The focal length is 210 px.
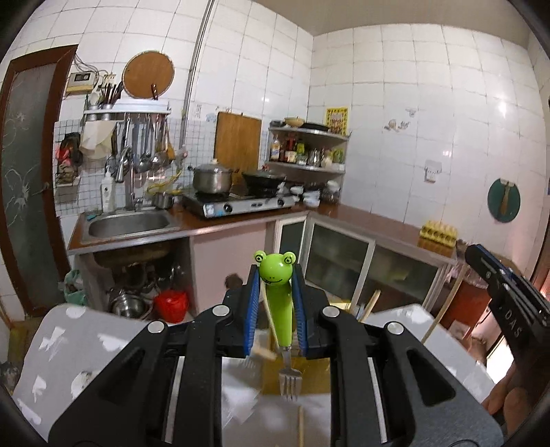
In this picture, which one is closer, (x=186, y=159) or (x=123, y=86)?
(x=123, y=86)

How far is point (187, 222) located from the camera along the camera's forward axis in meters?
1.041

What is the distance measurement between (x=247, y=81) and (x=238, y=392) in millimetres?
1921

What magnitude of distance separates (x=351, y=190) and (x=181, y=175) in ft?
4.829

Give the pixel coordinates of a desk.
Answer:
(62,340)

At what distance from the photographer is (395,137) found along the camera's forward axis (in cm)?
150.4

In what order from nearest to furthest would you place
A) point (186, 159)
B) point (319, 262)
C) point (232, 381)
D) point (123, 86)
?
point (232, 381) < point (123, 86) < point (186, 159) < point (319, 262)

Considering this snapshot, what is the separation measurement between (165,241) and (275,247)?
0.721 m

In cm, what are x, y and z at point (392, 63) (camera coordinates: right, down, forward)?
(107.4, -142.4, 132.9)

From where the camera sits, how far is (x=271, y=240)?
1417 mm

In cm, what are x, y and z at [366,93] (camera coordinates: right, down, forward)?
(85.5, -117.9, 159.9)

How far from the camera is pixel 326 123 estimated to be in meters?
1.977

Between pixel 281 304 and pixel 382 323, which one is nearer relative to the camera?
pixel 281 304

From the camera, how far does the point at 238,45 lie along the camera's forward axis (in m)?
1.318

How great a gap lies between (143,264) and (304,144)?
1703 mm

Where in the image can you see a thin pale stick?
[270,320]

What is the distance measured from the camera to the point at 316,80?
1951 mm

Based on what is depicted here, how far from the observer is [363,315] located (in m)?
0.299

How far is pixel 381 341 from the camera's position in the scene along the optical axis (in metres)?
0.063

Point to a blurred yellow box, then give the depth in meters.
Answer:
(316, 373), 0.250 meters
